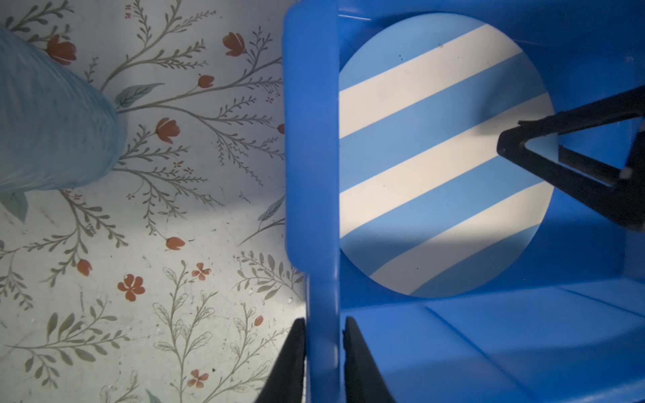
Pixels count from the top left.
Splitting the image down the middle and listing items per half, on which half's list, right or left, does the frosted blue tumbler near 61,128 appear?
[a] left [b] right
-> a
If the frosted blue tumbler near 61,128 were dragged vertically to the bottom of the photo, would the bottom-left quarter contain it?
[a] no [b] yes
-> b
